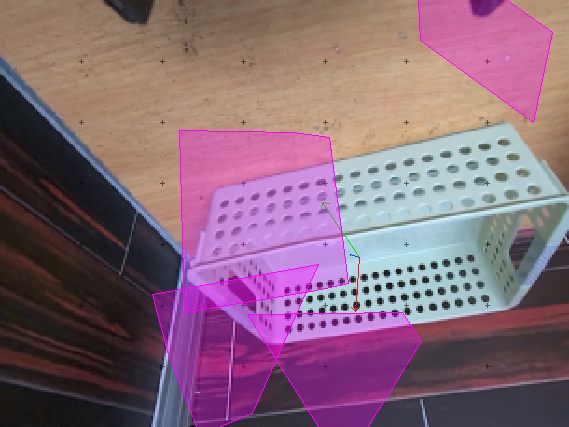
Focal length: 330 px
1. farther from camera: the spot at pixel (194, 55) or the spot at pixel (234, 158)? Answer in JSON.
{"value": "spot at pixel (234, 158)"}
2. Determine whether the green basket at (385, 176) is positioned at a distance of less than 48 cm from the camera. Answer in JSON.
{"value": true}
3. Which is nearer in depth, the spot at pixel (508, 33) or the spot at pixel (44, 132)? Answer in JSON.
{"value": "spot at pixel (508, 33)"}
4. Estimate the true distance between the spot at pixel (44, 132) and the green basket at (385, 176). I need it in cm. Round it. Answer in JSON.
{"value_cm": 30}
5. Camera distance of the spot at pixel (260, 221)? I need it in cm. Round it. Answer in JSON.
{"value_cm": 29}
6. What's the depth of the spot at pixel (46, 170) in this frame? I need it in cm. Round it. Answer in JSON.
{"value_cm": 31}
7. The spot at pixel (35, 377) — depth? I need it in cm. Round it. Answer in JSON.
{"value_cm": 29}
